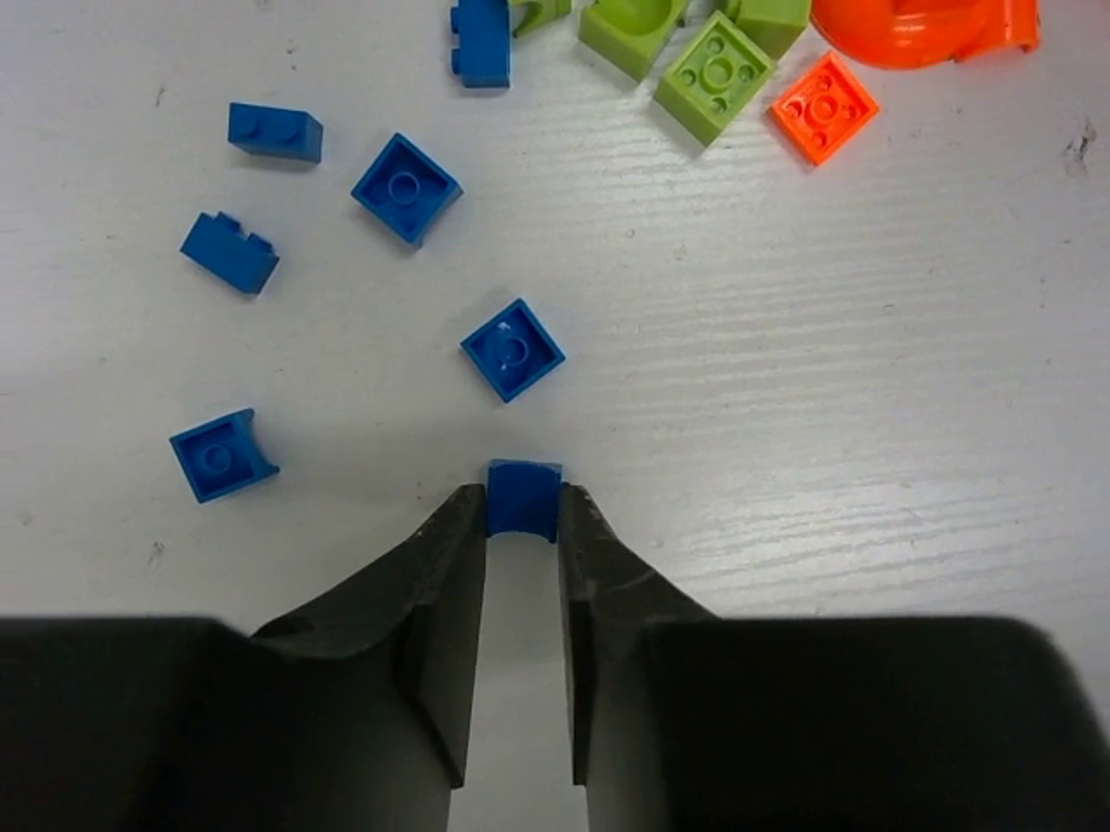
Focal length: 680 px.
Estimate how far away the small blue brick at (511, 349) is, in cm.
13.6
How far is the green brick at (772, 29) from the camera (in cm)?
12.4
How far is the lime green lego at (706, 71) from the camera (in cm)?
12.9
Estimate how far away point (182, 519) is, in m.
0.154
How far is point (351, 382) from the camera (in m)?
0.149
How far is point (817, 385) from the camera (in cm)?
14.9
